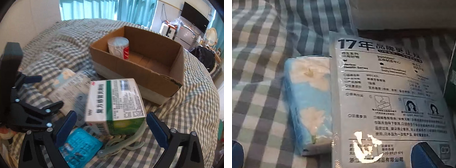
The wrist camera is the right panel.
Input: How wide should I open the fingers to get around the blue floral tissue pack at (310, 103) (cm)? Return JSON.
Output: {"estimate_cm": 3.1}
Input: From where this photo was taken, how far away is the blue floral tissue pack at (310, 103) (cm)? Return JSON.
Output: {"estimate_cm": 13.5}
